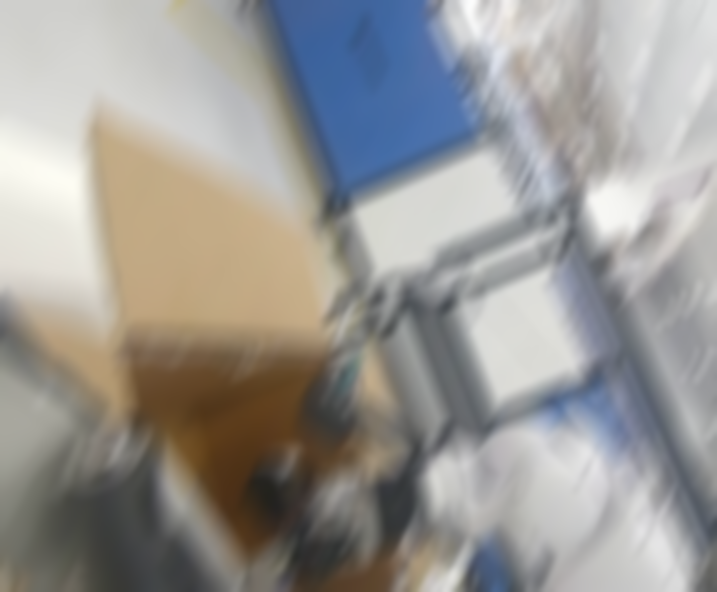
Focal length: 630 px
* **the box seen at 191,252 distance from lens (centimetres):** 40.1
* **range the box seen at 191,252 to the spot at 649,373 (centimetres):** 88.9
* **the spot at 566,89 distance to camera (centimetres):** 550.9
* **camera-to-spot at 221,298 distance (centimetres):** 42.3
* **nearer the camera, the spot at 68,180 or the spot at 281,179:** spot at 68,180
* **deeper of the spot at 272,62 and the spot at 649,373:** spot at 272,62
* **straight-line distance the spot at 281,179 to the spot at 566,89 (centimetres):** 343.4
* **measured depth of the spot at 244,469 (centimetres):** 61.5
